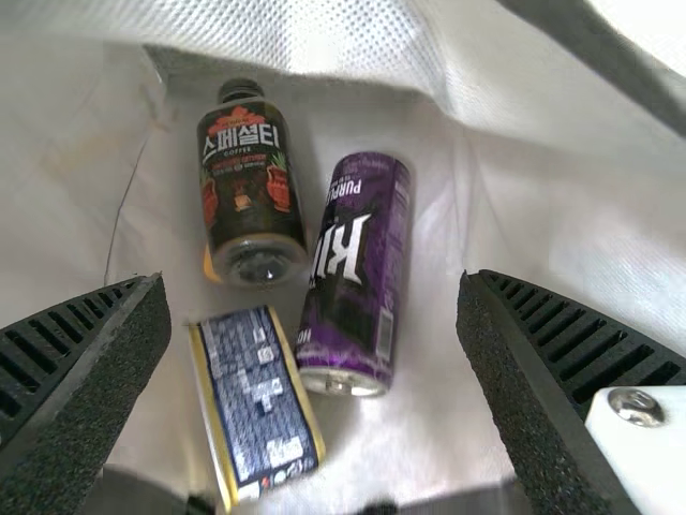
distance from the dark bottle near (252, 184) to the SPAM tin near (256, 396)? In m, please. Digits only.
0.128
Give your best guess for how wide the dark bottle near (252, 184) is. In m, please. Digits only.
0.059
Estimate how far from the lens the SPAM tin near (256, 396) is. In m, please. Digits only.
0.209
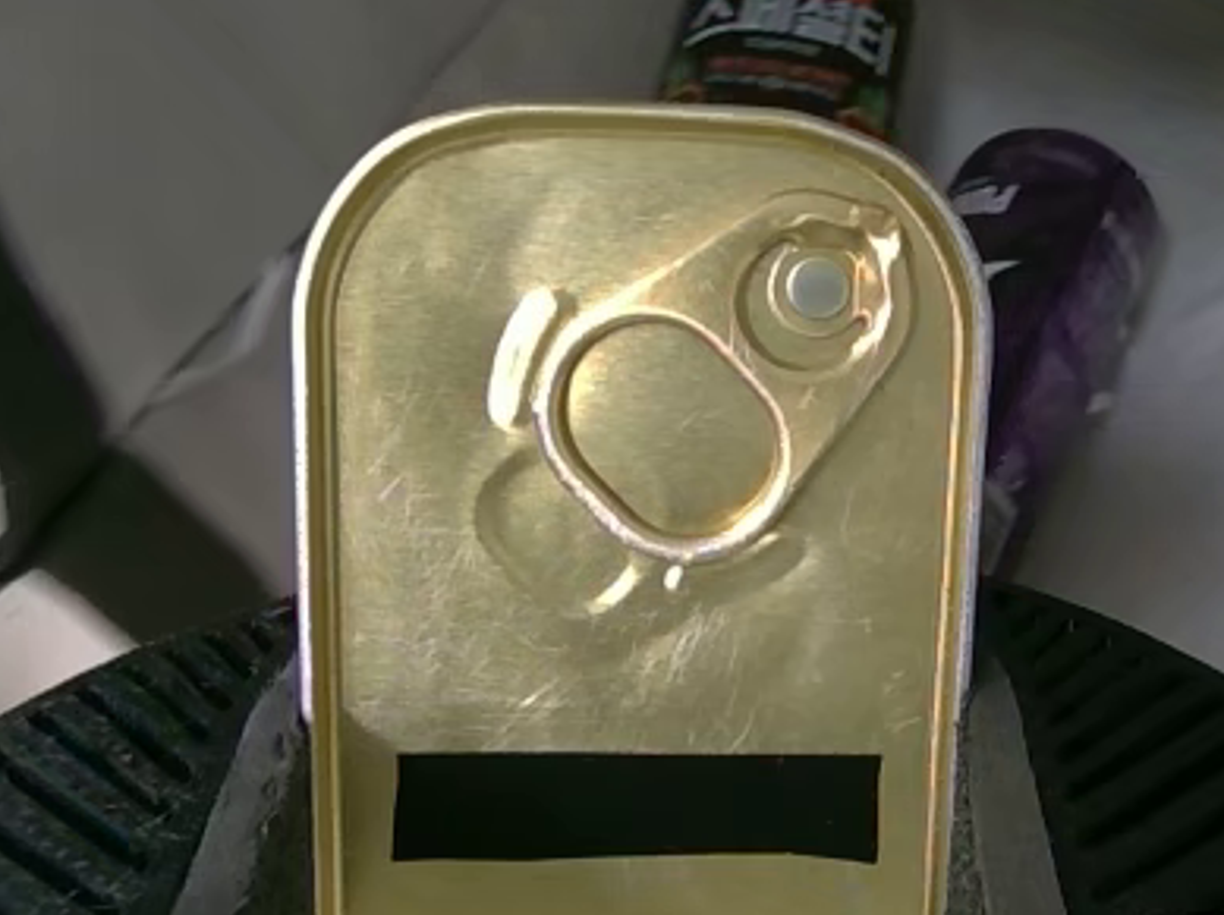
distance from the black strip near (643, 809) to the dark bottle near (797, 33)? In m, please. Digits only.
0.261
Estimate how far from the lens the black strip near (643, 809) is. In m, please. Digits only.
0.100
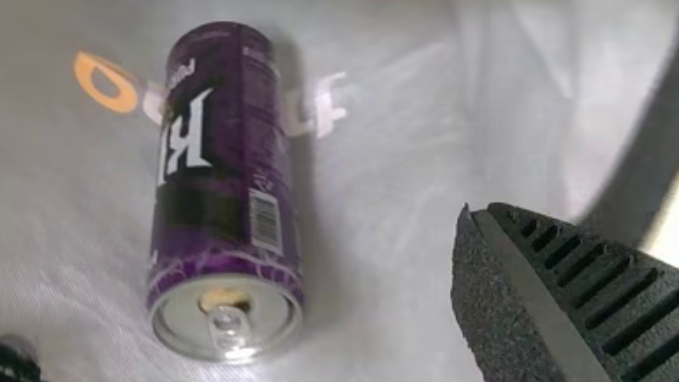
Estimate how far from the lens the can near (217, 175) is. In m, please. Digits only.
0.271
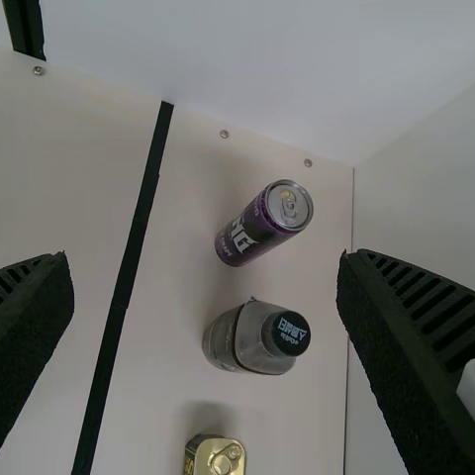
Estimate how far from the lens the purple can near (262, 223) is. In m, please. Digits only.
0.385
